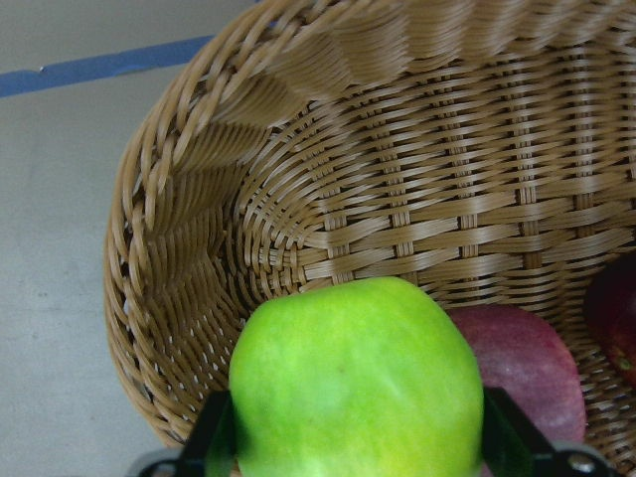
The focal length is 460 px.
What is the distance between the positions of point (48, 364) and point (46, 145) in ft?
0.386

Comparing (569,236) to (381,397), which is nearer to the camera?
(381,397)

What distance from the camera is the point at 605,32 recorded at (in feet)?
0.689

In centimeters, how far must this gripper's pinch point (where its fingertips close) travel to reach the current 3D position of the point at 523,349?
7.7

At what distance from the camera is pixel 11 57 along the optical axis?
0.677 feet

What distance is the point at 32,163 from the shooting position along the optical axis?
220 mm

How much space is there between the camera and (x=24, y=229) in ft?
0.748

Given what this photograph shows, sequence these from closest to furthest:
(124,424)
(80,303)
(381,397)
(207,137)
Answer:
(381,397) < (207,137) < (80,303) < (124,424)

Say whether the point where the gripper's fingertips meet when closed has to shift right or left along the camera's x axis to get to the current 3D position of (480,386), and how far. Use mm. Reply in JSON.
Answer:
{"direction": "right", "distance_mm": 40}

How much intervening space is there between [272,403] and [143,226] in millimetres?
77

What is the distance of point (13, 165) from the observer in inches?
8.62

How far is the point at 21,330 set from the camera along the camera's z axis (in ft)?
0.796

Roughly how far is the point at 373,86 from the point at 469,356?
125 millimetres

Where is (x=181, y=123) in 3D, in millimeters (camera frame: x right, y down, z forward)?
(-47, -39, 156)

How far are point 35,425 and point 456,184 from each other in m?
0.265

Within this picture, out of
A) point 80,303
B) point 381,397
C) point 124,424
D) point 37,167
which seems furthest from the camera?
point 124,424

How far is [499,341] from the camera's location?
0.190 m

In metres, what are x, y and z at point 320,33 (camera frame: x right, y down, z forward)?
(0.000, -0.068, 0.153)

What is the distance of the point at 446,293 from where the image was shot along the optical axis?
0.239m

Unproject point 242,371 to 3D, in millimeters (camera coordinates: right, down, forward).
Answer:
(-25, 44, 152)

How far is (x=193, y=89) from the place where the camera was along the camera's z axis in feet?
0.500

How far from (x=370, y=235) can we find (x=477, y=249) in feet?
0.183

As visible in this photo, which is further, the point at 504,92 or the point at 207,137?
the point at 504,92

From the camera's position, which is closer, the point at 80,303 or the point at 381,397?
the point at 381,397

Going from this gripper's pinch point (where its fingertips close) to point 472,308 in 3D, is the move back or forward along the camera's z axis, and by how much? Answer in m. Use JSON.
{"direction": "forward", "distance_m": 0.053}

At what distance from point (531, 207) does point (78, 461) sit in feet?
0.945

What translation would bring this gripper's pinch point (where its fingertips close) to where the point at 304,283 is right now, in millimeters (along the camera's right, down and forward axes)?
(-20, -35, 73)
